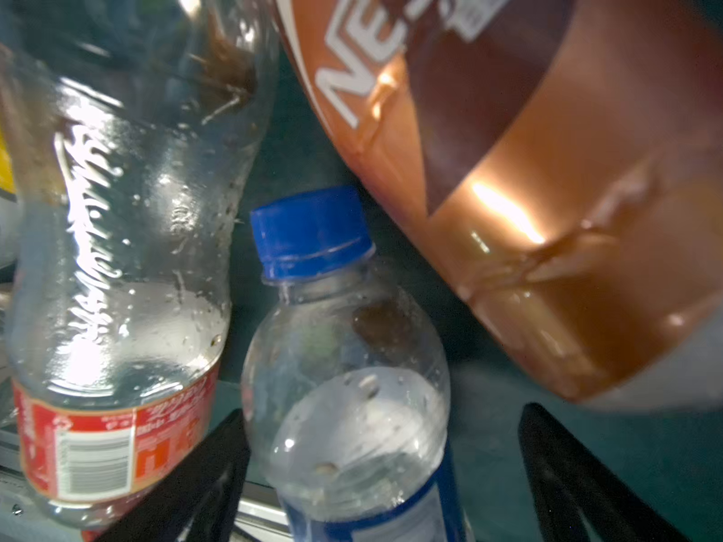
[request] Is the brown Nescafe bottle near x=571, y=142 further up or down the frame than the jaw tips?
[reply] up
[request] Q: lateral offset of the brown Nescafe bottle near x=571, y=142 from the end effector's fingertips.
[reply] 1.0 in right
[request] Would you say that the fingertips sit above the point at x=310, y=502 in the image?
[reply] yes
